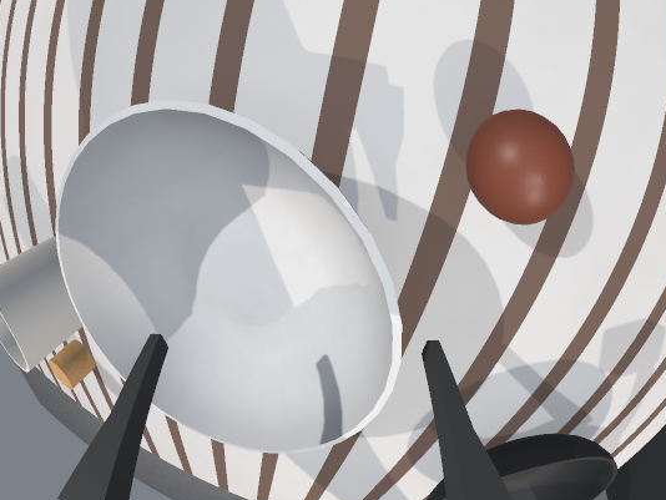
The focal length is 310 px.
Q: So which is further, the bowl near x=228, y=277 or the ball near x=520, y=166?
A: The bowl.
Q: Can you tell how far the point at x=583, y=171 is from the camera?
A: About 0.110 m.
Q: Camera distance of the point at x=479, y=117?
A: About 0.114 m.
